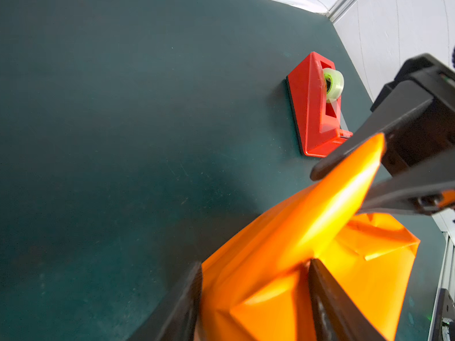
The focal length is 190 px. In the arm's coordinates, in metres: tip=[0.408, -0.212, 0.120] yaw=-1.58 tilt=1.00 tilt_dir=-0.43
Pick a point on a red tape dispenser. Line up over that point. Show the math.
Red tape dispenser: pixel (315, 82)
Spot straight below the gripper: (255, 274)
Offset right in the picture ~ 0.150 m
Offset up in the picture ~ 0.246 m
Picture right, in the arm's axes = (cos(yaw), sin(yaw)) = (cos(-1.58), sin(-1.58)) = (-0.009, -1.000)
Picture up, in the arm's axes = (-sin(yaw), cos(yaw)) = (1.000, -0.009)
Move = offset right * picture right + offset up * picture up = 0.150 * (-0.009, -1.000) + 0.246 * (1.000, -0.009) = (0.245, -0.152) m
Target = tip + move = (0.408, -0.212) + (0.245, -0.152) = (0.653, -0.364) m
Length of the move = sqrt(0.245**2 + (-0.152)**2) = 0.288 m
Lined up before moving (within 0.02 m)? 0.288 >= 0.02, so no
